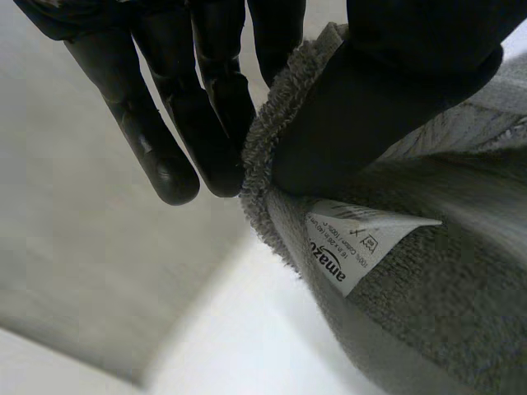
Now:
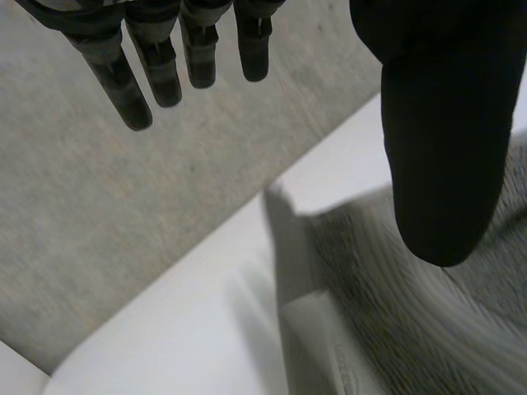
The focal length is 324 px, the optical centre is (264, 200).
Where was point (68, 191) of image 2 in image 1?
[117, 240]
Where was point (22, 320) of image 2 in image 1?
[106, 347]
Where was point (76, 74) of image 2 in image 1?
[101, 147]
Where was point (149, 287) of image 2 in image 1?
[196, 299]
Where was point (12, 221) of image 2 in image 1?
[80, 275]
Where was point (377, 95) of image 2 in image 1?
hidden
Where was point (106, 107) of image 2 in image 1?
[130, 167]
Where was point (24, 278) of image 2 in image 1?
[99, 315]
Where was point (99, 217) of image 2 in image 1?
[145, 255]
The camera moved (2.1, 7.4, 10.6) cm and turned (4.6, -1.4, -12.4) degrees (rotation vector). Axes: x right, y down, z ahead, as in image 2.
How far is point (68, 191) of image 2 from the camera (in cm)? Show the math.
Same point in image 1: (117, 240)
Lens distortion: small
Corrected for the turn = (117, 240) rotated by (-4.6, 1.4, 12.4) degrees = (117, 234)
Shift in x = 117 - 68 = 49 px
Pixels from centre = 117 - 264 = -147 px
Depth = (focal length · move right - pixels from centre · move ahead) / shift = (324 · 2.1 - (-147) · 10.6) / 49 = (680.4 - (-1558.2)) / 49 = 2238.6 / 49 = 45.7 cm
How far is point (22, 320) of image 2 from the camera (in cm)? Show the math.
Same point in image 1: (106, 347)
Lens distortion: small
Corrected for the turn = (106, 347) rotated by (-4.6, 1.4, 12.4) degrees = (79, 339)
Shift in x = 79 - 22 = 57 px
Pixels from centre = 79 - 264 = -185 px
Depth = (focal length · move right - pixels from centre · move ahead) / shift = (324 · 2.1 - (-185) · 10.6) / 57 = (680.4 - (-1961)) / 57 = 2641.4 / 57 = 46.3 cm
